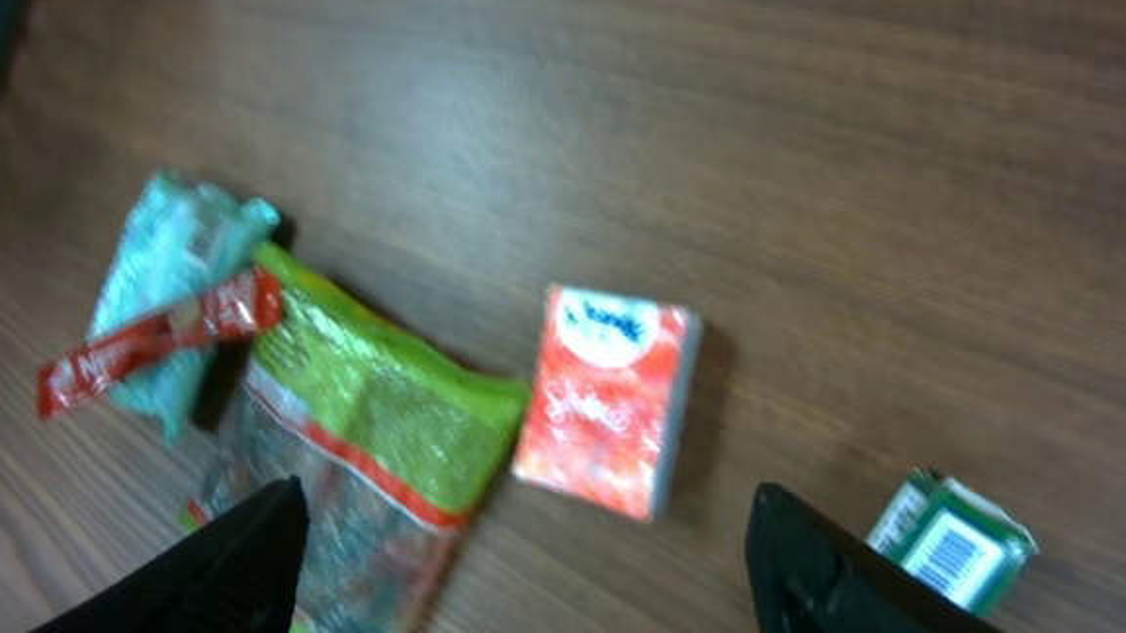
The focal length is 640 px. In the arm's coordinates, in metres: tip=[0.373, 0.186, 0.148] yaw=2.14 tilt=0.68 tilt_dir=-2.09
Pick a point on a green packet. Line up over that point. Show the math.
Green packet: pixel (947, 534)
Spot straight below the gripper: (659, 444)
Gap right in the picture ~ 0.079 m
Gap up in the picture ~ -0.021 m
Picture right, in the arm's axes = (cos(yaw), sin(yaw)) = (cos(2.14), sin(2.14)) = (-0.539, 0.842)
Picture up, in the arm's axes = (-sin(yaw), cos(yaw)) = (-0.842, -0.539)
Move = gap right * picture right + gap up * picture up = 0.079 * (-0.539, 0.842) + (-0.021) * (-0.842, -0.539) = (-0.025, 0.078) m
Goal = tip + move = (0.373, 0.186) + (-0.025, 0.078) = (0.348, 0.264) m
Distance to move = sqrt((-0.025)**2 + 0.078**2) = 0.082 m
Already lined up (within 0.02 m)? 0.082 >= 0.02, so no
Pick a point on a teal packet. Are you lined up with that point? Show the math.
Teal packet: pixel (194, 231)
Spot straight below the gripper: (659, 444)
Gap right in the picture ~ -0.226 m
Gap up in the picture ~ 0.091 m
Picture right, in the arm's axes = (cos(yaw), sin(yaw)) = (cos(2.14), sin(2.14)) = (-0.539, 0.842)
Picture up, in the arm's axes = (-sin(yaw), cos(yaw)) = (-0.842, -0.539)
Move = gap right * picture right + gap up * picture up = -0.226 * (-0.539, 0.842) + 0.091 * (-0.842, -0.539) = (0.045, -0.239) m
Goal = tip + move = (0.373, 0.186) + (0.045, -0.239) = (0.418, -0.053) m
Distance to move = sqrt(0.045**2 + (-0.239)**2) = 0.243 m
Lined up (within 0.02 m)? 0.243 >= 0.02, so no
